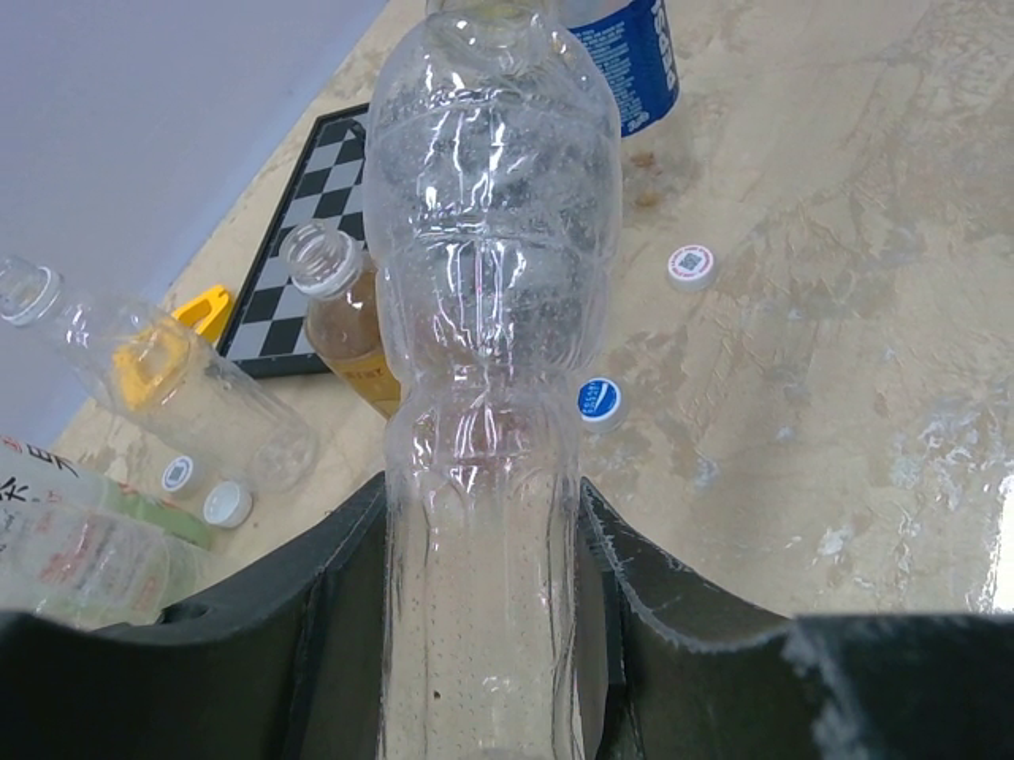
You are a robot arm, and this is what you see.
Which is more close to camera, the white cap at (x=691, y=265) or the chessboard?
The white cap.
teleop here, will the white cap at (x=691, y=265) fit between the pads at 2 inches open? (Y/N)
Y.
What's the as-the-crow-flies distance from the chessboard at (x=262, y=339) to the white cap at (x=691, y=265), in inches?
13.1 inches.
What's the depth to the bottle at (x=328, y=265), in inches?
9.9 inches.
